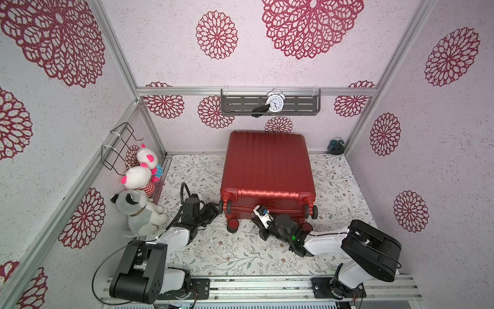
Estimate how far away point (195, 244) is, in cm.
87.4
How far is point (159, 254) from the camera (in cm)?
45.0
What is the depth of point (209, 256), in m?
0.841
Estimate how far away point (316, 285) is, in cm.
76.3
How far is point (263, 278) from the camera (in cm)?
78.4
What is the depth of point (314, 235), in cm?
62.8
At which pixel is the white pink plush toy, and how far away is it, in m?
(148, 158), 0.935 m
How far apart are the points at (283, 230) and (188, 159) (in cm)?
79.0
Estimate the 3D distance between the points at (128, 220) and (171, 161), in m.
0.447
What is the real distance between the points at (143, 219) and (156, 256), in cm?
47.5
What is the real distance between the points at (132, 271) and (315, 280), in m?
0.671
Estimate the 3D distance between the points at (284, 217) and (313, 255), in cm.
15.3
